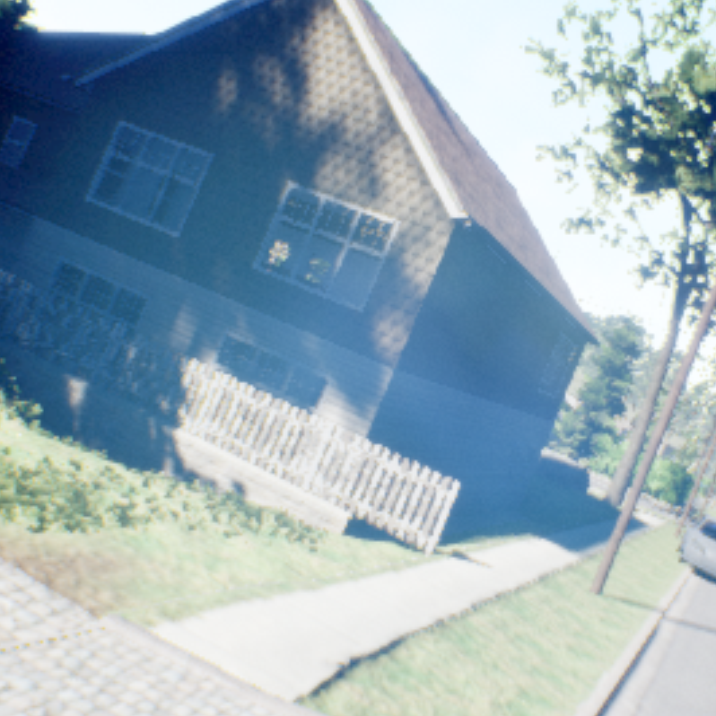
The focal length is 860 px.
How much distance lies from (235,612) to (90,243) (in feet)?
48.2

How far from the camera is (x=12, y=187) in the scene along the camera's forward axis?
28.6 m

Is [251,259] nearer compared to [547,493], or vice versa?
[251,259]

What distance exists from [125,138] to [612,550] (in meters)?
15.9

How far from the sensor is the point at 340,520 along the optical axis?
14.8m

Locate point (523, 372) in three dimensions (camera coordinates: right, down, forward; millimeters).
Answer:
(5106, 435, 25438)

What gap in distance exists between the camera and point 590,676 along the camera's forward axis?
10506 mm

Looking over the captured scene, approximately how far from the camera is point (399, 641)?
30.4ft

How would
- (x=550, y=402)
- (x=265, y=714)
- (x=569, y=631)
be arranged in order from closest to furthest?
1. (x=265, y=714)
2. (x=569, y=631)
3. (x=550, y=402)

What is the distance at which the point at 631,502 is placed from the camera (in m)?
15.6

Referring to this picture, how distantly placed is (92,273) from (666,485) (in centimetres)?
4219

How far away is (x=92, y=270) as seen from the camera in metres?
21.2

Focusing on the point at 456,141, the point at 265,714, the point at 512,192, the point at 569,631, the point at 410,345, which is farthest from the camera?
the point at 512,192

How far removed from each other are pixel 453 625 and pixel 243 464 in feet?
20.6

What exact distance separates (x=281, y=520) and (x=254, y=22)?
40.9ft

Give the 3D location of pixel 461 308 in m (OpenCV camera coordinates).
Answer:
(2.47, -1.14, 19.39)

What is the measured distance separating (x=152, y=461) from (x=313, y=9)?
10600 mm

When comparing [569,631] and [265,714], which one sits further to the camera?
[569,631]

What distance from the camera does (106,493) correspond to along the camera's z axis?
35.6ft

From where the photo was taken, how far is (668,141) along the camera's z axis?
3424 centimetres

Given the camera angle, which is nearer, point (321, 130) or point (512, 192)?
point (321, 130)

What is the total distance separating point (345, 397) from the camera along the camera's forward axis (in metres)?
17.9

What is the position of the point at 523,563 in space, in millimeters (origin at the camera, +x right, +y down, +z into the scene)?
(3190, 3851, 15951)
